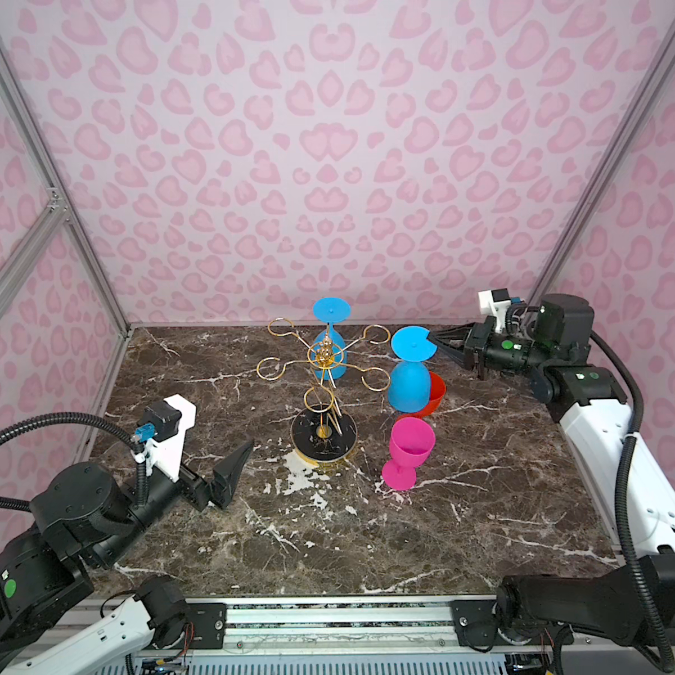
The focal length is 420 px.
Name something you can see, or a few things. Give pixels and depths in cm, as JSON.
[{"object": "aluminium mounting rail", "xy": [317, 624], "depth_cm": 76.0}]
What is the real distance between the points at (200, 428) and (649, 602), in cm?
84.7
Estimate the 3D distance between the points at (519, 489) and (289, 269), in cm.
75.9
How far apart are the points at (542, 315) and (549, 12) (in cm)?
56.7
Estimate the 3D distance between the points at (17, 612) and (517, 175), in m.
1.12
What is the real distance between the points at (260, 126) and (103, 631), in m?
0.93
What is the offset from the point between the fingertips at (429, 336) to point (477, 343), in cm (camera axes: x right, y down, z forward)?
4.4, 1.6, -9.2
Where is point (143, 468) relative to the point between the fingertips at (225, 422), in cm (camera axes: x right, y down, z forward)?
-5.6, 2.5, -13.7
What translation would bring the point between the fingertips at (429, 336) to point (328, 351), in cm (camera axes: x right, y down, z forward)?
-17.0, 2.6, 3.9
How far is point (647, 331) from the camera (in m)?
0.85
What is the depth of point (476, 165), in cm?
92.5
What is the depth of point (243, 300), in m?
1.20
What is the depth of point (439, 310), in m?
1.24
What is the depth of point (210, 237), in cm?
105.1
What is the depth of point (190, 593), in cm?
78.8
